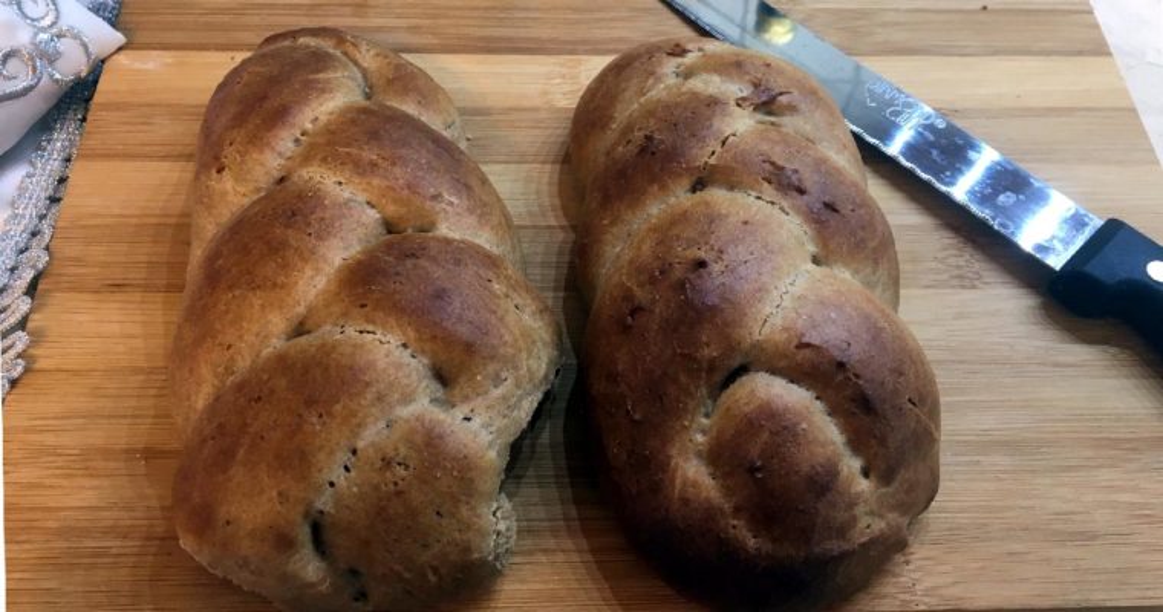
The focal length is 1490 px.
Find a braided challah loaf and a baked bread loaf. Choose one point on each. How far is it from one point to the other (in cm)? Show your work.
Braided challah loaf: pixel (746, 323), depth ≈ 54.2 cm
Baked bread loaf: pixel (349, 337), depth ≈ 53.1 cm
Offset across the image ≈ 14.3 cm
Depth offset = 54.2 - 53.1 = 1.1 cm
Total distance = √(offset across the image² + depth offset²) = √(14.3² + 1.1²) = 14.3 cm
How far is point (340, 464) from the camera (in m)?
0.516
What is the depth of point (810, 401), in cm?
53.7
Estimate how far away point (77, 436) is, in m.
0.606
